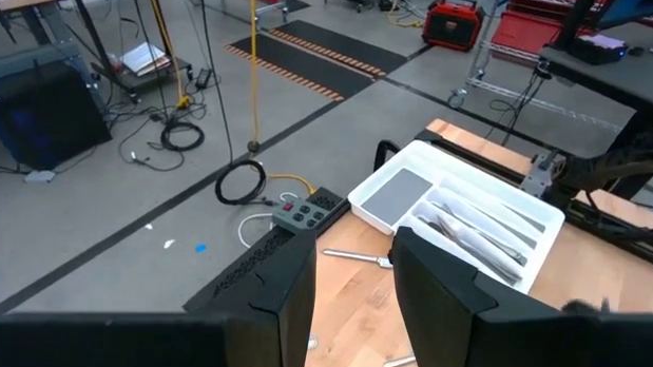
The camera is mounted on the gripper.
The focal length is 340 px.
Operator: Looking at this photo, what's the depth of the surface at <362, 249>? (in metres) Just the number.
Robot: 0.720
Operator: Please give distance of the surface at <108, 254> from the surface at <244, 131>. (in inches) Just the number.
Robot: 46.8
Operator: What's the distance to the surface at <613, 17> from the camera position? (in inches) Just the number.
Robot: 38.9
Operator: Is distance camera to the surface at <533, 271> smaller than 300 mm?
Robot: no
